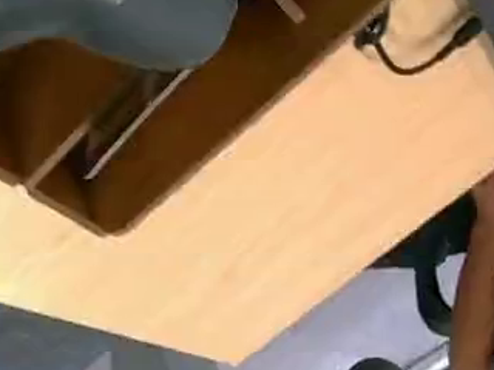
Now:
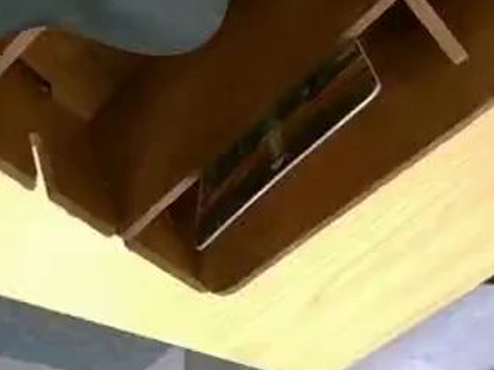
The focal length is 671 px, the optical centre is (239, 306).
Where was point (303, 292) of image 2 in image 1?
[213, 270]
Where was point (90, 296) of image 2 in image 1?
[7, 279]
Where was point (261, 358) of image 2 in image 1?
[180, 339]
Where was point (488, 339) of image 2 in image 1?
[406, 330]
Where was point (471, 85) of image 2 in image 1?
[311, 40]
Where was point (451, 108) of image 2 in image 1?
[295, 59]
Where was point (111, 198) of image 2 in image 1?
[14, 153]
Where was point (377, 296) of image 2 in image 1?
[284, 273]
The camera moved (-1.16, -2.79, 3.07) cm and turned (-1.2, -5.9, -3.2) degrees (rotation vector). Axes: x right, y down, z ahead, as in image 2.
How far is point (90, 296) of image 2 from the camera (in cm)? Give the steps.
In image 1: (7, 279)
Lens distortion: small
With the camera's turn undone = (7, 279) rotated by (1.2, 5.9, 3.2) degrees = (84, 255)
Shift in y = 255 - 296 = -41 px
Pixels from centre = 255 - 306 = -51 px
Depth = (focal length * move down - pixels from centre * move ahead) / shift = (671 * (-2.79) - (-51) * 3.07) / (-41) = (-1872.09 - (-156.57)) / (-41) = -1715.52 / (-41) = 41.8 cm
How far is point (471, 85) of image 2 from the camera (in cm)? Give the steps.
In image 1: (311, 40)
Lens distortion: small
With the camera's turn undone = (311, 40) rotated by (1.2, 5.9, 3.2) degrees = (398, 25)
Shift in x = 398 - 471 = -73 px
Pixels from centre = 398 - 239 = 159 px
Depth = (focal length * move right - pixels from centre * move ahead) / shift = (671 * (-1.16) - 159 * 3.07) / (-73) = (-778.36 - 488.13) / (-73) = -1266.49 / (-73) = 17.3 cm
